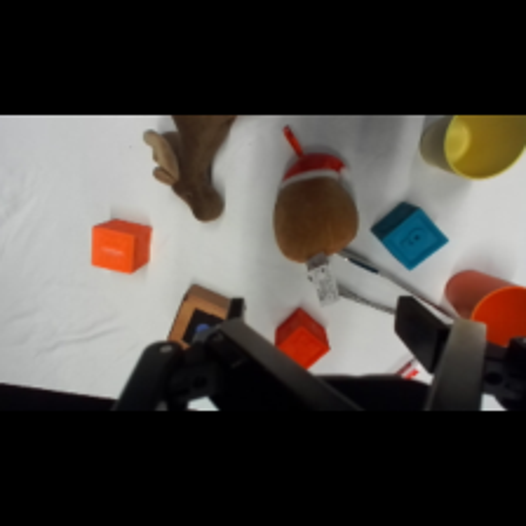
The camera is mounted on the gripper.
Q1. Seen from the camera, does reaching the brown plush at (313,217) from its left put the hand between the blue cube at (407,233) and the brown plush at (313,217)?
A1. no

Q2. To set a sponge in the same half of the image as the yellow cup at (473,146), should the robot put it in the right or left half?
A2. right

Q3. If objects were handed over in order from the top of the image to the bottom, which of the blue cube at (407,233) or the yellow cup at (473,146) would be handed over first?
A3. the yellow cup

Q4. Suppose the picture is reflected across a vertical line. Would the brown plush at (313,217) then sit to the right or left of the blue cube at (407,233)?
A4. right

